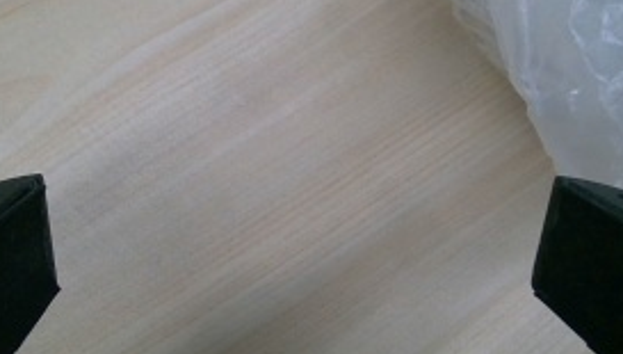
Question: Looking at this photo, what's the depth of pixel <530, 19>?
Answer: 0.104m, roughly.

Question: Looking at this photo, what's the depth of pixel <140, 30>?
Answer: 0.156m, roughly.

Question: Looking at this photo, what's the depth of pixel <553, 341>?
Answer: 0.143m, roughly.

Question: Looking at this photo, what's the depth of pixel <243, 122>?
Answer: 0.151m, roughly.

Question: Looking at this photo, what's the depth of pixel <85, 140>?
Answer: 0.143m, roughly.

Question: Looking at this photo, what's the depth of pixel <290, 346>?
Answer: 0.134m, roughly.

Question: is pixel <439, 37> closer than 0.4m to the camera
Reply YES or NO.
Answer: YES

